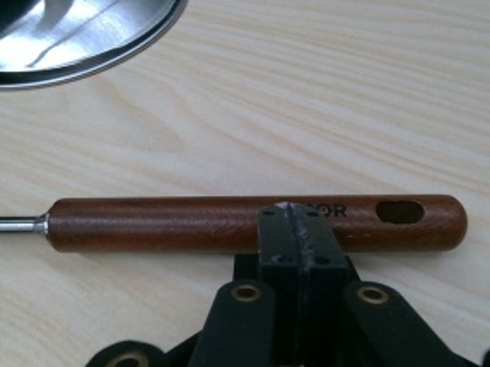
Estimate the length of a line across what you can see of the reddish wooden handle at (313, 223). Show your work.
Actual size ≈ 12.8 cm
Edges: (48, 226), (466, 222)
Apparent size = √((466 − 48)² + (226 − 222)²) = 418 px
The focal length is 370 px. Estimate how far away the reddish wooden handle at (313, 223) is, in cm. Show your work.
Distance from the camera = focal length × actual size / apparent size = 370 × 12.8 / 418 = 11.3 cm
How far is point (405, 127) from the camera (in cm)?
14.7
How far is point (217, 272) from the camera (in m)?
0.12
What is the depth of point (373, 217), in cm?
9.6
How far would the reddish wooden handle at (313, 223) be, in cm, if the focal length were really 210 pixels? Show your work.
Distance from the camera = focal length × actual size / apparent size = 210 × 12.8 / 418 = 6.4 cm
